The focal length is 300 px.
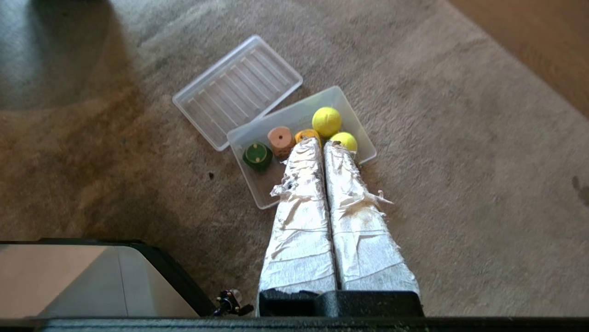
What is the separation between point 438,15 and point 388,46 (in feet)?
0.578

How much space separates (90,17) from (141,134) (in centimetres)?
37.9

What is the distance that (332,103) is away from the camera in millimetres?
651

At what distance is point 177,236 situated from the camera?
641 mm

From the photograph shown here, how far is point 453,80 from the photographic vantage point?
0.738 m

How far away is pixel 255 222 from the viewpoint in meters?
0.647

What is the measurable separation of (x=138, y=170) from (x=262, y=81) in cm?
35.8

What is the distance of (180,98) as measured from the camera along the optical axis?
0.720m

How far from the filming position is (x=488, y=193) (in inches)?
26.47

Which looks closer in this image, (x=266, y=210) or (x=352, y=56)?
(x=266, y=210)

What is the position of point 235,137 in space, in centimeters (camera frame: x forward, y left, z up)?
(63.7, 12.9, 6.4)

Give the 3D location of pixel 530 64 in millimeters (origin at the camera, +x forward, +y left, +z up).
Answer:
(756, -608, 267)

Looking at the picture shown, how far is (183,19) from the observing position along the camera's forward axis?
30.71 inches

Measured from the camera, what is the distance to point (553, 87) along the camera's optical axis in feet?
2.432

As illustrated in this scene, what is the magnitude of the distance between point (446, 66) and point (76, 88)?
36.70 inches

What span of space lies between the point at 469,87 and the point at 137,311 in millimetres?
825

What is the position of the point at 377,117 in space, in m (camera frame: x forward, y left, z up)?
(0.709, -0.196, 0.120)

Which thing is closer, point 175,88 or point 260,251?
point 260,251

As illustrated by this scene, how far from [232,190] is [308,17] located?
0.496m

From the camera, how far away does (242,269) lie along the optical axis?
624mm
